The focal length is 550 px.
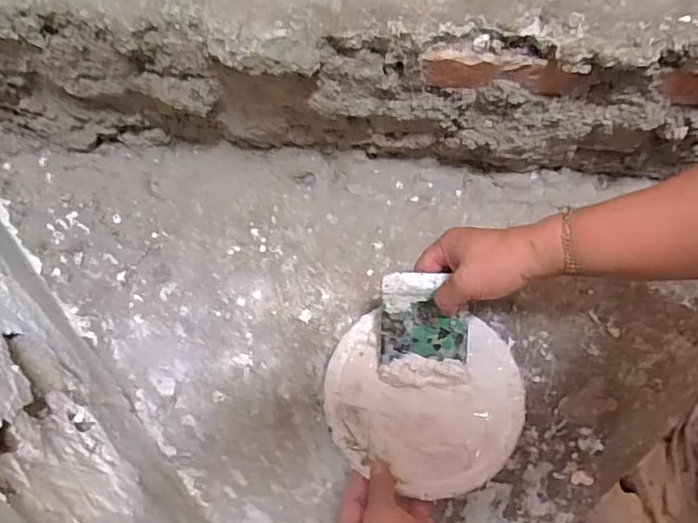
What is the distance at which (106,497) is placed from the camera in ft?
1.207

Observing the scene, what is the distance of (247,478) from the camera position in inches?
20.83

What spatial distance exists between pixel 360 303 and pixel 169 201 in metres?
0.252

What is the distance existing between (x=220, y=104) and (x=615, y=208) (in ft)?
1.252

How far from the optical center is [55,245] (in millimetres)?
609

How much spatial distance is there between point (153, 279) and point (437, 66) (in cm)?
37.3

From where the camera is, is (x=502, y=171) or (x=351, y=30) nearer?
(x=351, y=30)

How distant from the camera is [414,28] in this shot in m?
0.459

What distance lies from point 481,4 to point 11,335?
17.98 inches

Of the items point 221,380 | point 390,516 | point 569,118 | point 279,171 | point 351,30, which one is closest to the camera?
point 390,516

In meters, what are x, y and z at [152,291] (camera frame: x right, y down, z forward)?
(-0.216, 0.033, 0.606)

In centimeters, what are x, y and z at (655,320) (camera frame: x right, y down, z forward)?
(31.4, 6.0, 56.5)

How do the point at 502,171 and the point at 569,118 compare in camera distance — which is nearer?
the point at 569,118

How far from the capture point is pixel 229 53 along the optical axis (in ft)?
1.581

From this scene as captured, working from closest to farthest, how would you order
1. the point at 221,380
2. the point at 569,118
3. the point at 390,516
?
1. the point at 390,516
2. the point at 569,118
3. the point at 221,380

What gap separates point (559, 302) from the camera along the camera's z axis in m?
0.577

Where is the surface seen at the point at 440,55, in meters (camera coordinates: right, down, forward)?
(0.078, -0.176, 0.473)

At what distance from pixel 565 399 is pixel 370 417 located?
19.8cm

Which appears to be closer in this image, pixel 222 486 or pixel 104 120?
pixel 222 486

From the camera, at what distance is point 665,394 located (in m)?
0.538

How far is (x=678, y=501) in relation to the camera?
2.219ft

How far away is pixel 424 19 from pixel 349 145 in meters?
0.177

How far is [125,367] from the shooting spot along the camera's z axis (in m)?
0.575
